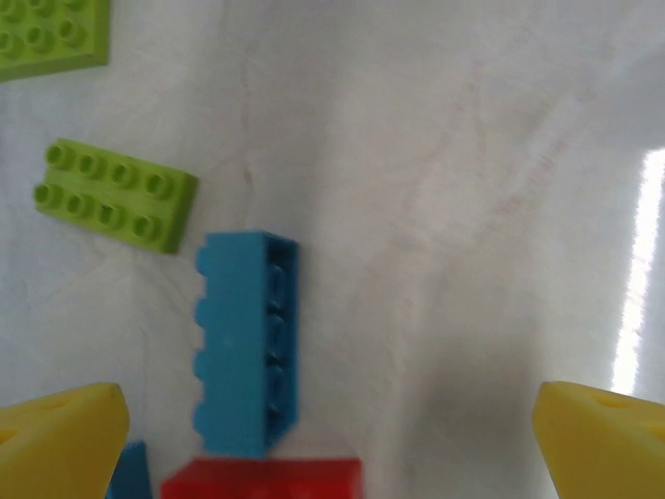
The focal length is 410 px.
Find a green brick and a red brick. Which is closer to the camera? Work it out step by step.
Green brick: at (114, 194), depth ≈ 15.6 cm
Red brick: at (262, 479), depth ≈ 12.6 cm
Depths: 12.6 < 15.6
Closer to the camera: red brick
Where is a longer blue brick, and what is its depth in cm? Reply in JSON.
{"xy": [249, 342], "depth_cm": 11.5}
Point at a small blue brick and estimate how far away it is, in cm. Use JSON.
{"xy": [131, 473], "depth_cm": 14.6}
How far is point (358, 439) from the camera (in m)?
0.135
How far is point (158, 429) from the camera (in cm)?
15.3
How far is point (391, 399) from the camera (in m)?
0.134
